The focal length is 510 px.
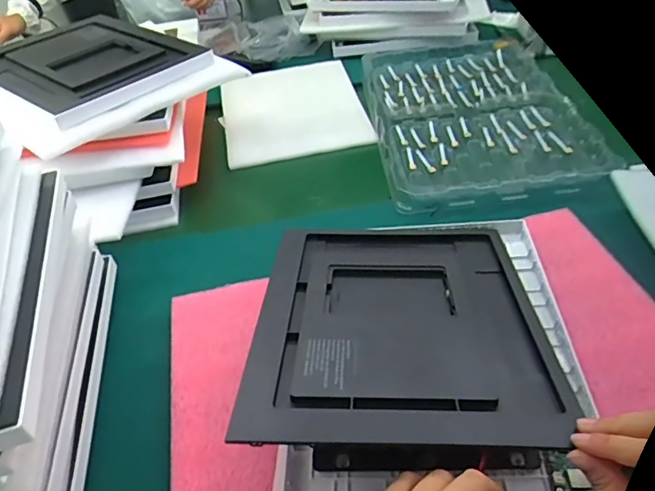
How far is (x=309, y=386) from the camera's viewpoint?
382 mm

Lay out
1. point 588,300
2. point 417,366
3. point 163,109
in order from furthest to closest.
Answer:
point 163,109
point 588,300
point 417,366

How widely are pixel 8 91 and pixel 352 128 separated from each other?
0.52 meters

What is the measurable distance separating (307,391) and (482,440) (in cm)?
12.7

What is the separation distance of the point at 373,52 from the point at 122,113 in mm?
618

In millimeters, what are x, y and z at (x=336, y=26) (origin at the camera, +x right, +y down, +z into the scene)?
(20, -475, 1099)

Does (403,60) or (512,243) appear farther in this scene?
(403,60)

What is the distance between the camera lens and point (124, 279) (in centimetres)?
64.1

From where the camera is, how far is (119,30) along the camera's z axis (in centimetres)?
83.5

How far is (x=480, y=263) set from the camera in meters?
0.53

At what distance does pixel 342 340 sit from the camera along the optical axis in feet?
1.41

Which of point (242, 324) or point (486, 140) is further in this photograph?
point (486, 140)

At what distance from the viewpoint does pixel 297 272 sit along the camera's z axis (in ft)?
1.70

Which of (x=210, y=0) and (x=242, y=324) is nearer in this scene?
(x=242, y=324)

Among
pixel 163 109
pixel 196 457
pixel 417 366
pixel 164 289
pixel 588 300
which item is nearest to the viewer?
pixel 417 366

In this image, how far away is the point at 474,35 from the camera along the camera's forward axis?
1081 mm

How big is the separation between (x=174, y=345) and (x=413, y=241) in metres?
0.28

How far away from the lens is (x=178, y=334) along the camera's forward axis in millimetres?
547

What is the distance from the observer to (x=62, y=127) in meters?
0.63

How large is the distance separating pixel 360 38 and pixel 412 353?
89.2 centimetres

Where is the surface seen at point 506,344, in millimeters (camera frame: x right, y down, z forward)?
(149, 82, 423)

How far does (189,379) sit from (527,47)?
0.91 metres

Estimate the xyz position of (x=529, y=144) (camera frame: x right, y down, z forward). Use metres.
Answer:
(0.304, -0.152, 0.766)
